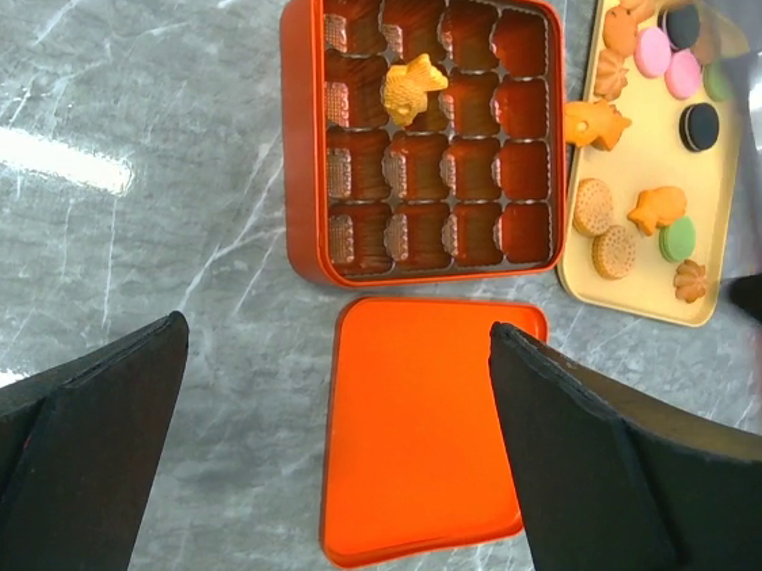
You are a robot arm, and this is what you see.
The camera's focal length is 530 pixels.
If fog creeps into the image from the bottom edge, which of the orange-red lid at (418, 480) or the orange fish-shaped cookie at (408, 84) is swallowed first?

the orange-red lid

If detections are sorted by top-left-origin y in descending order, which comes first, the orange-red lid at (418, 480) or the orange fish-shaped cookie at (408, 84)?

the orange-red lid

